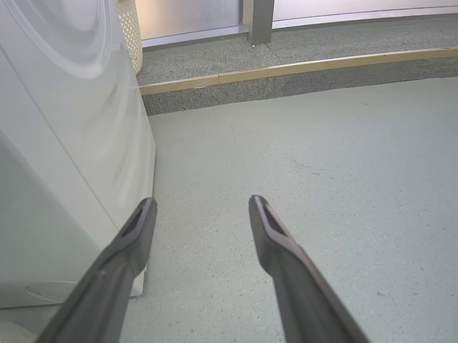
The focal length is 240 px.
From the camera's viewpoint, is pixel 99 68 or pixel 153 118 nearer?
pixel 99 68

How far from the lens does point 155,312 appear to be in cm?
41.1

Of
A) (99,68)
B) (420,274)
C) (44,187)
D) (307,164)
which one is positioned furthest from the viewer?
(307,164)

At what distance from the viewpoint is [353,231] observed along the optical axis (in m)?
0.529

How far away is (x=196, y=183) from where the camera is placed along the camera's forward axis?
634 mm

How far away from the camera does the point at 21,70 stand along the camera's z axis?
0.168 meters

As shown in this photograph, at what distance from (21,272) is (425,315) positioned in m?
0.621

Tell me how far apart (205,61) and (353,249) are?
78.4cm

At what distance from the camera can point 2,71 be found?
0.148 m

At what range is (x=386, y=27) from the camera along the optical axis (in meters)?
1.072

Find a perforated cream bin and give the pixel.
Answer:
[130, 28]

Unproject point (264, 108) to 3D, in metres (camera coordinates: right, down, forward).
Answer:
(0.128, -0.232, 0.886)

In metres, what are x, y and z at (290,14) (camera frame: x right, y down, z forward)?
(0.265, -0.679, 1.029)

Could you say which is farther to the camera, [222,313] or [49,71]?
[222,313]

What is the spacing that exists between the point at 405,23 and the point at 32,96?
1.468m

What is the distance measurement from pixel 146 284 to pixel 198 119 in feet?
1.909

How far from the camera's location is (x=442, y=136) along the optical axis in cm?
74.3

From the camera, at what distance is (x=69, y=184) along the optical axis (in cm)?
22.2
